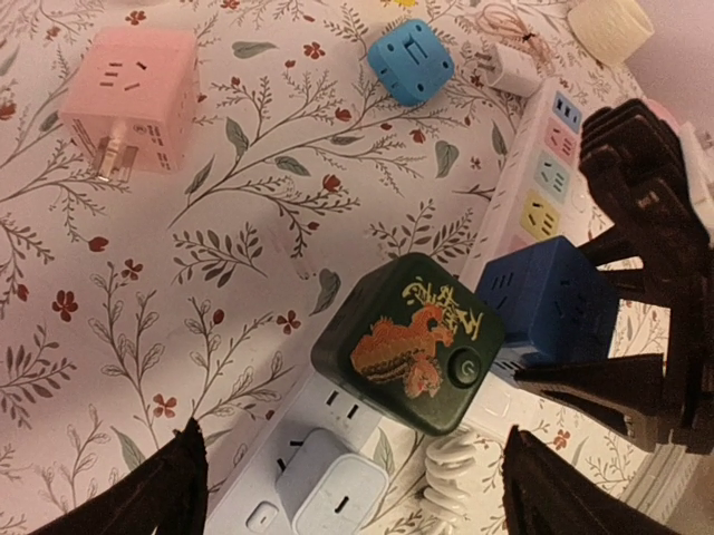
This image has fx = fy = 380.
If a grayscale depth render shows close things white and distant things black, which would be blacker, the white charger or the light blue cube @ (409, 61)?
the light blue cube
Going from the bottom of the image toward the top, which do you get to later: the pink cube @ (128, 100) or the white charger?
the pink cube
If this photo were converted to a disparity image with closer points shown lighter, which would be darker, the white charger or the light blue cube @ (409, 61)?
the light blue cube
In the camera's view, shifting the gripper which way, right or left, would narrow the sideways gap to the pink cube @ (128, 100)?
left
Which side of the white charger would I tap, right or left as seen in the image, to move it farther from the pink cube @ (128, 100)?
left
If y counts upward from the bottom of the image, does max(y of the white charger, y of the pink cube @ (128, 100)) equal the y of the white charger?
no
